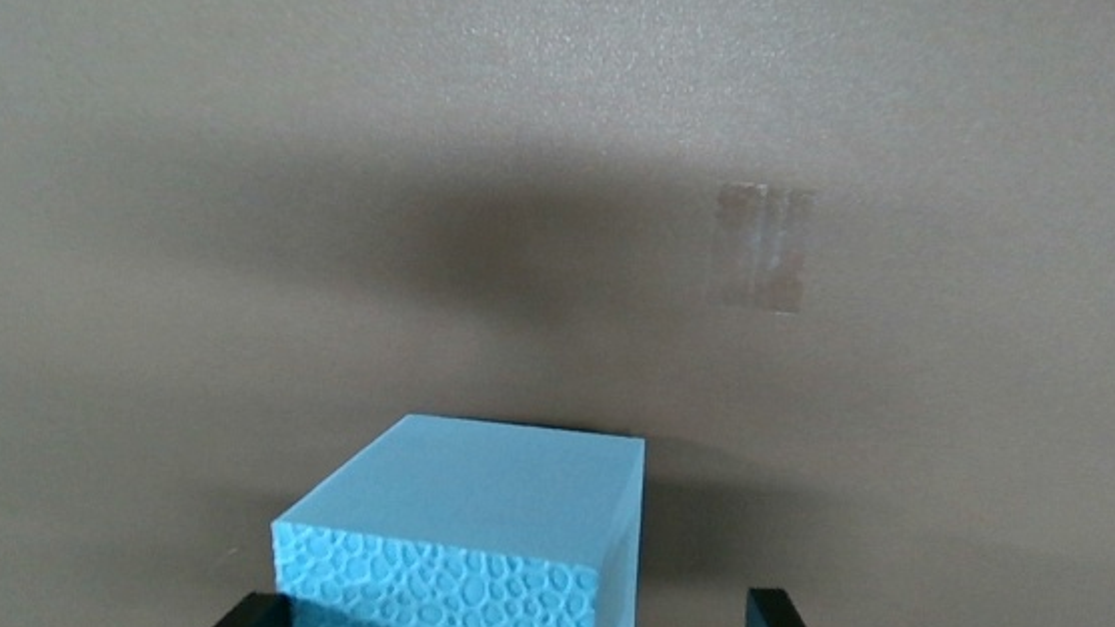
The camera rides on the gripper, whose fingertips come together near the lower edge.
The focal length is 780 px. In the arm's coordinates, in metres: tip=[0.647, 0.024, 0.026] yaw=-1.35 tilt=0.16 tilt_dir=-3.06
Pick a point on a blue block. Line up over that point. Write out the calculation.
Blue block: at (457, 569)
Spot straight below the gripper: (520, 602)
Gap right in the image ≈ -0.008 m
Gap up in the image ≈ 0.023 m
Image right, in the arm's axes = (cos(yaw), sin(yaw)) = (cos(-1.35), sin(-1.35)) = (0.219, -0.976)
Image up, in the arm's axes = (-sin(yaw), cos(yaw)) = (0.976, 0.219)
Move = gap right × image right + gap up × image up = -0.008 × (0.219, -0.976) + 0.023 × (0.976, 0.219) = (0.021, 0.013) m
New position = tip + move = (0.647, 0.024) + (0.021, 0.013) = (0.668, 0.037) m
Length of the move = √(0.021² + 0.013²) = 0.025 m
Already lined up (within 0.02 m)? 0.025 ≥ 0.02, so no
